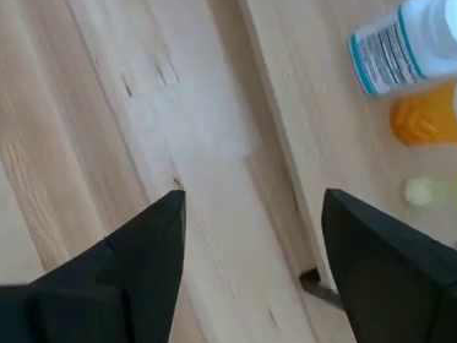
sideways offset of the white-capped bottle at x=440, y=31 from fingertips (cm) = right: 10.8
the white-capped bottle at x=440, y=31 ahead of fingertips along the tool axis (cm) = 12.4
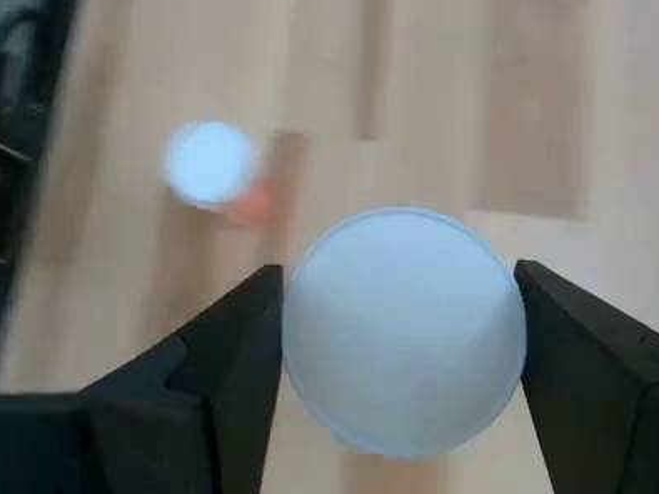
sideways offset of the white cap at x=209, y=162 from fingertips (cm) = left: 5.1
the white cap at x=209, y=162 ahead of fingertips along the tool axis (cm) = 6.5
